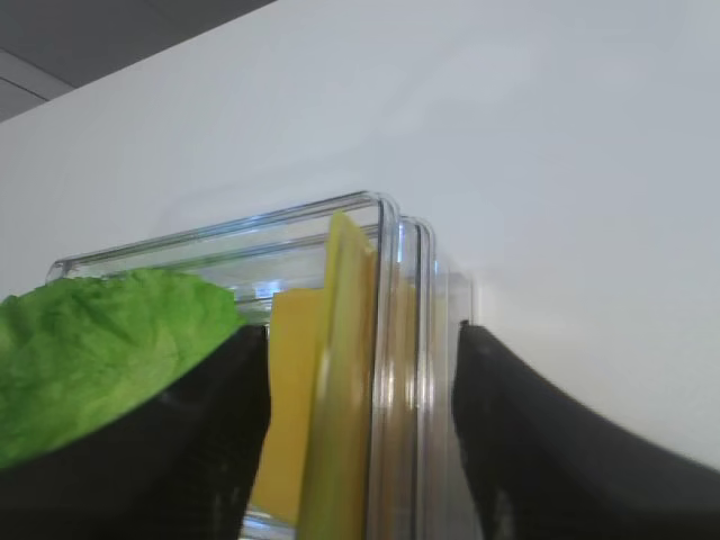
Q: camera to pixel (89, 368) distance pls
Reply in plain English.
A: It's roughly 25.3 cm from the lens.
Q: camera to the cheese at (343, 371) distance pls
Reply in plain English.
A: It's roughly 13.8 cm from the lens.
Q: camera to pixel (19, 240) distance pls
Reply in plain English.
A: It's roughly 47.5 cm from the lens.
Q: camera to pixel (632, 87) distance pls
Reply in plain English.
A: It's roughly 20.8 cm from the lens.
